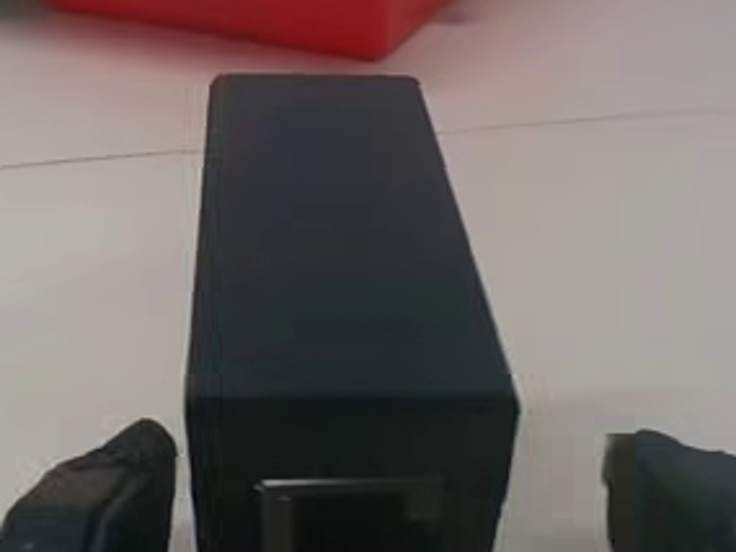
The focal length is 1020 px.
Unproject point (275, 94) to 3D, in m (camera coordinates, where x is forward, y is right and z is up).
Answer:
(0.119, -0.011, 0.021)

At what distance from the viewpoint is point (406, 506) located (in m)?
0.072

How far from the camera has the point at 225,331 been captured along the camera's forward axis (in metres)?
0.075

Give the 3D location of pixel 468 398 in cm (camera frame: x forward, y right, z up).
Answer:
(7.0, 0.7, -0.8)

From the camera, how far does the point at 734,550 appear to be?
2.98 inches

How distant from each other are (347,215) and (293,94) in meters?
0.030

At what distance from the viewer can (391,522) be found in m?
0.073

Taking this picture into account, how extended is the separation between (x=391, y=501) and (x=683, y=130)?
0.525ft

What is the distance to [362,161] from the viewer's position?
104 mm

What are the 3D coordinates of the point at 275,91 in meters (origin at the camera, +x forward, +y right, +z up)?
(0.119, -0.011, 0.021)

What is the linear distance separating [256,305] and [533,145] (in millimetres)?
139

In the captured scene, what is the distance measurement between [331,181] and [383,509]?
0.124 ft

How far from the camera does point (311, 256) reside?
8.6 centimetres

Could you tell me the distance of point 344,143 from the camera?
10.7 cm

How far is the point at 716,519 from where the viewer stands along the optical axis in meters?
0.079

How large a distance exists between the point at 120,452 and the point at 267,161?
0.033 meters

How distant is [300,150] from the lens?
10.6 cm

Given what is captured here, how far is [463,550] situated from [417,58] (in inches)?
7.17
